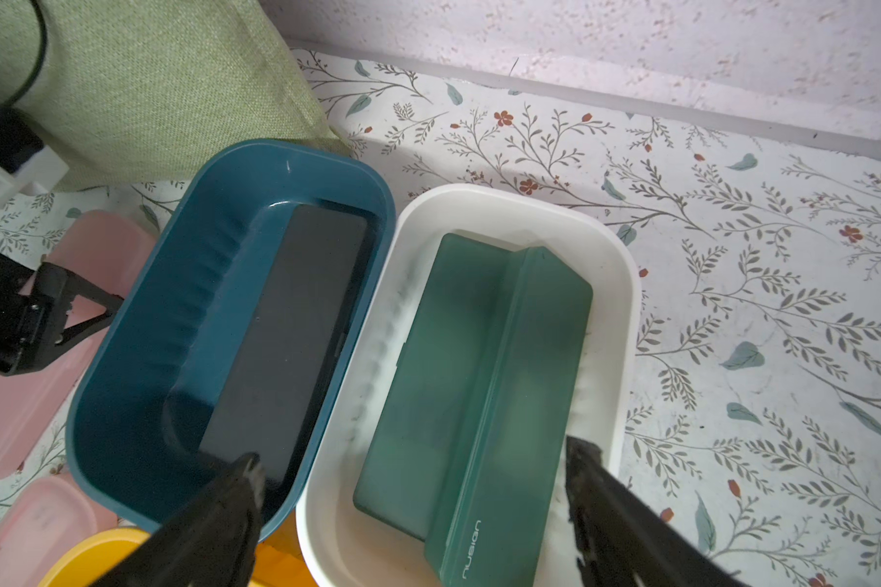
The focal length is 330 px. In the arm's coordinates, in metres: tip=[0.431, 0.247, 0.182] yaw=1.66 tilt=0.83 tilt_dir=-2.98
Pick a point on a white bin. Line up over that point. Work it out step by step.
White bin: at (625, 304)
Where the gripper would land: (433, 444)
Gap right in the image ~ 0.125 m
Gap up in the image ~ 0.079 m
Image right, in the arm's axes = (cos(yaw), sin(yaw)) = (cos(1.66), sin(1.66)) = (-0.089, 0.996)
Image up, in the arm's axes = (-sin(yaw), cos(yaw)) = (-0.996, -0.089)
Move = gap right * image right + gap up * image up = 0.125 * (-0.089, 0.996) + 0.079 * (-0.996, -0.089) = (-0.090, 0.117) m
New position = tip + move = (0.431, 0.247) + (-0.090, 0.117) = (0.341, 0.364) m
Length of the move = sqrt((-0.090)**2 + 0.117**2) = 0.148 m
Lined up before moving (within 0.02 m)? 0.148 >= 0.02, so no
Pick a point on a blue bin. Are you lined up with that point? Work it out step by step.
Blue bin: at (101, 380)
Where the gripper would land: (433, 444)
Gap right in the image ~ -0.220 m
Gap up in the image ~ 0.036 m
Image right, in the arm's axes = (cos(yaw), sin(yaw)) = (cos(1.66), sin(1.66)) = (-0.089, 0.996)
Image up, in the arm's axes = (-sin(yaw), cos(yaw)) = (-0.996, -0.089)
Move = gap right * image right + gap up * image up = -0.220 * (-0.089, 0.996) + 0.036 * (-0.996, -0.089) = (-0.016, -0.222) m
New position = tip + move = (0.431, 0.247) + (-0.016, -0.222) = (0.415, 0.025) m
Length of the move = sqrt((-0.016)**2 + (-0.222)**2) = 0.223 m
Lined up (within 0.02 m)? 0.223 >= 0.02, so no
